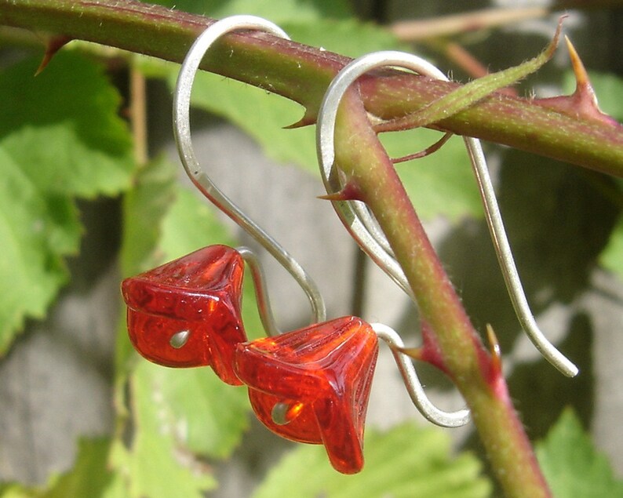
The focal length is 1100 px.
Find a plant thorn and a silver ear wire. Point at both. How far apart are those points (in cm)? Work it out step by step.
Plant thorn: at (579, 96), depth ≈ 6.7 cm
Silver ear wire: at (366, 220), depth ≈ 7.6 cm
Difference in the image plane ≈ 1.4 cm
Depth difference = 7.6 − 6.7 = 0.9 cm
Straight-line distance = √(difference in the image plane² + depth difference²) = √(1.4² + 0.9²) = 1.7 cm
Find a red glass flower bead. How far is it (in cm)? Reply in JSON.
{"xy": [315, 384], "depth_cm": 6.7}
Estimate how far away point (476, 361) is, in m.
0.064
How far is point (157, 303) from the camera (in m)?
0.072
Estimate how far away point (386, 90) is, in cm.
6.9
